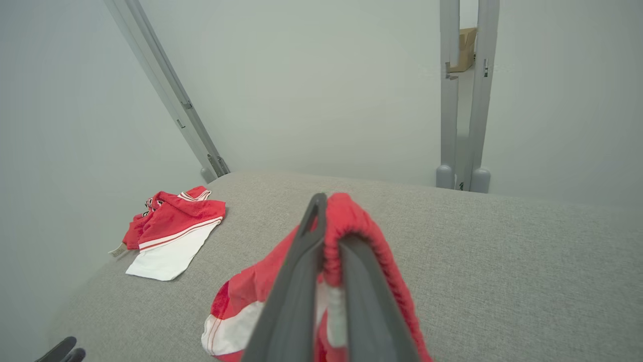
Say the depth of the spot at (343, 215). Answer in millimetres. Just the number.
84
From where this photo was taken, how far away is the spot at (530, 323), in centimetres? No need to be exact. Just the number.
22
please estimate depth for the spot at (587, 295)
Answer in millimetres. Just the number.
223
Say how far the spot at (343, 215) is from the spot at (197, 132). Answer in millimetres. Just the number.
1147
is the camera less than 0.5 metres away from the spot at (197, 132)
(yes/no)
no
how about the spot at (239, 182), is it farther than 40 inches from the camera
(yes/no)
no
